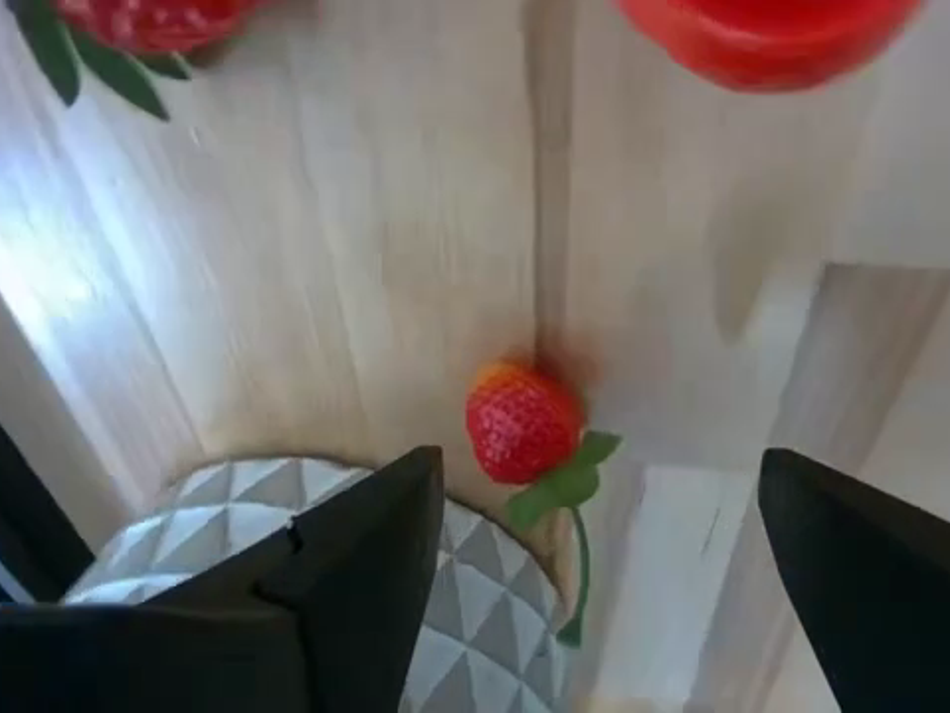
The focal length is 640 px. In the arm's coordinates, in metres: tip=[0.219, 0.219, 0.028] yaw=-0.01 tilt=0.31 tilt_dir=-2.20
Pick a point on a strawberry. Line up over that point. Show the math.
Strawberry: at (523, 420)
Going straight down, the gripper lands at: (618, 388)
Offset right in the picture ≈ -0.016 m
Offset up in the picture ≈ 0.004 m
Picture right, in the arm's axes = (cos(yaw), sin(yaw)) = (cos(-0.01), sin(-0.01)) = (1.000, -0.010)
Picture up, in the arm's axes = (-sin(yaw), cos(yaw)) = (0.010, 1.000)
Move = offset right · picture right + offset up · picture up = -0.016 · (1.000, -0.010) + 0.004 · (0.010, 1.000) = (-0.016, 0.004) m
Goal = tip + move = (0.219, 0.219) + (-0.016, 0.004) = (0.203, 0.223) m
Length of the move = √((-0.016)² + 0.004²) = 0.016 m
Already lined up (within 0.02 m)? 0.016 < 0.02, so yes
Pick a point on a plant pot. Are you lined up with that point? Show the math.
Plant pot: at (477, 614)
Going straight down, the gripper lands at: (618, 388)
Offset right in the picture ≈ -0.026 m
Offset up in the picture ≈ -0.043 m
Picture right, in the arm's axes = (cos(yaw), sin(yaw)) = (cos(-0.01), sin(-0.01)) = (1.000, -0.010)
Picture up, in the arm's axes = (-sin(yaw), cos(yaw)) = (0.010, 1.000)
Move = offset right · picture right + offset up · picture up = -0.026 · (1.000, -0.010) + (-0.043) · (0.010, 1.000) = (-0.026, -0.043) m
Goal = tip + move = (0.219, 0.219) + (-0.026, -0.043) = (0.193, 0.176) m
Length of the move = √((-0.026)² + (-0.043)²) = 0.050 m
Lined up (within 0.02 m)? 0.050 ≥ 0.02, so no
